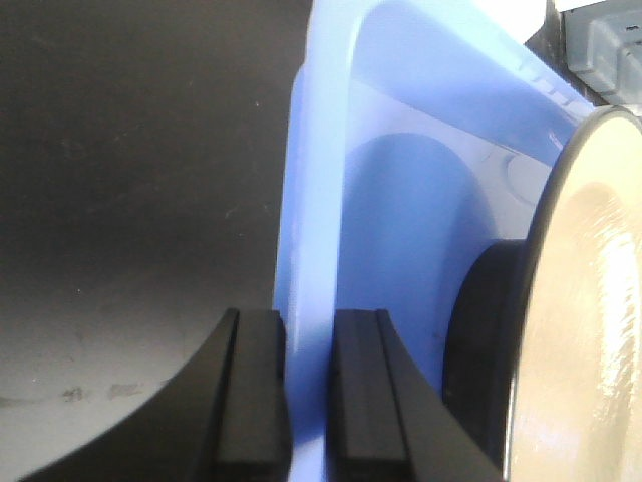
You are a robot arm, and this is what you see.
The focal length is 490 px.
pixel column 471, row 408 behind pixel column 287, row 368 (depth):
2 inches.
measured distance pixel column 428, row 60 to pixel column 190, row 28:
10 inches.
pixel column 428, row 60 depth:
6 inches.
